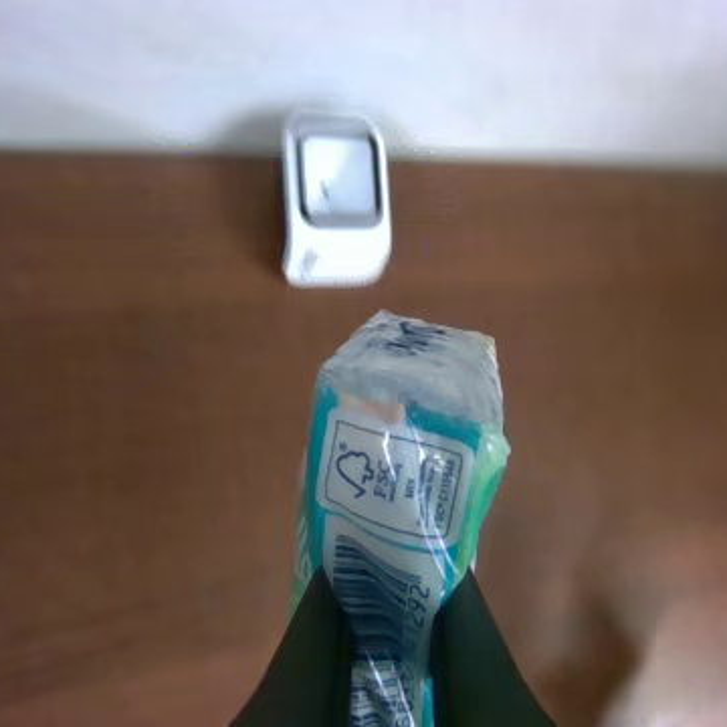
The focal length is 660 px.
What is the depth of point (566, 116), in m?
0.687
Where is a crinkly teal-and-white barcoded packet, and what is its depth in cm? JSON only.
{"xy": [408, 451], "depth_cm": 7.9}
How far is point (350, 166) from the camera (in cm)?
56.2
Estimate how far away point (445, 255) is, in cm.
65.8
